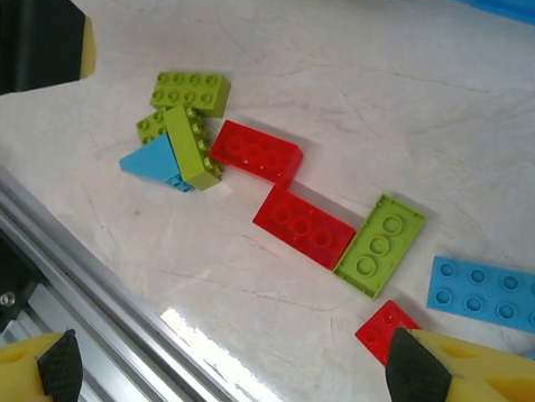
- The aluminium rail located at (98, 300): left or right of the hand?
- left
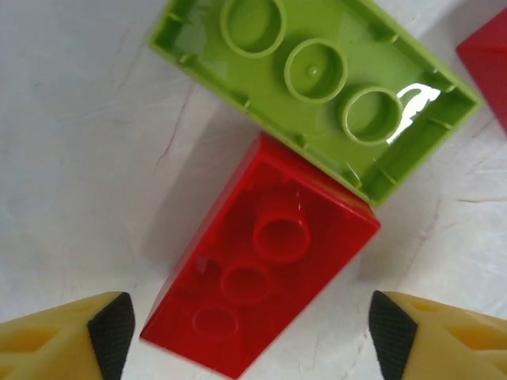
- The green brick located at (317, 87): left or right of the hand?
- right
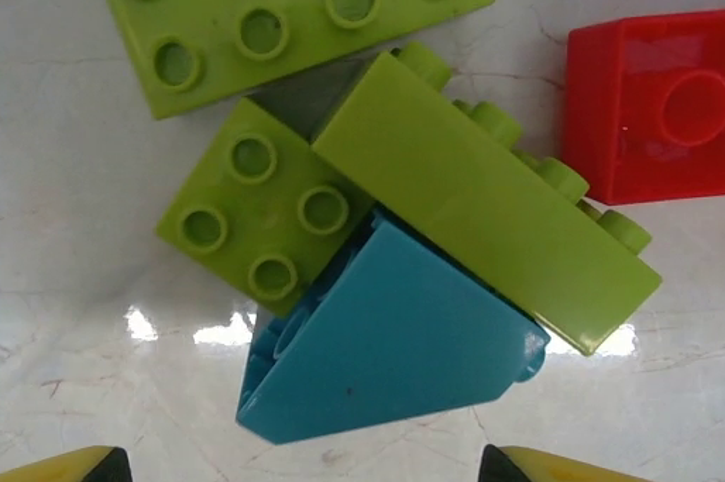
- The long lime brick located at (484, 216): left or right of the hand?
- right
